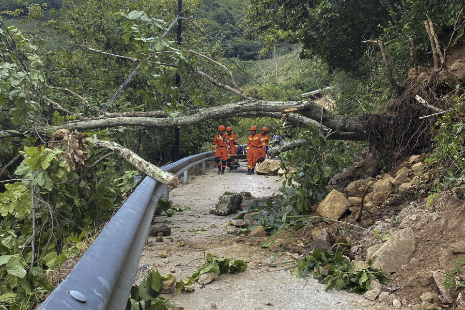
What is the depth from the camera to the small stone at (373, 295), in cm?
288.7
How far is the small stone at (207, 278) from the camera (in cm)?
322.7
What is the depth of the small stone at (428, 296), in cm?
264.3
